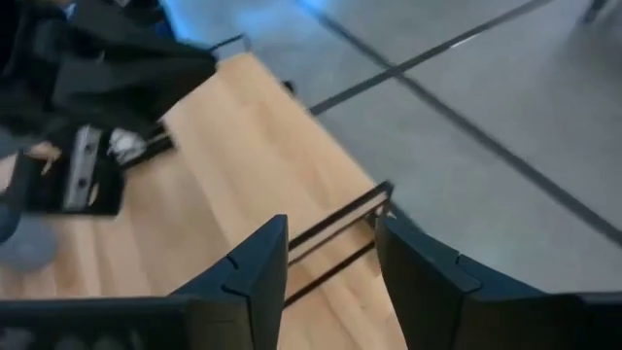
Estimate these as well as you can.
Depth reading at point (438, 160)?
165 cm
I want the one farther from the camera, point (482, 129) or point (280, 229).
point (482, 129)
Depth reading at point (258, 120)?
50 cm
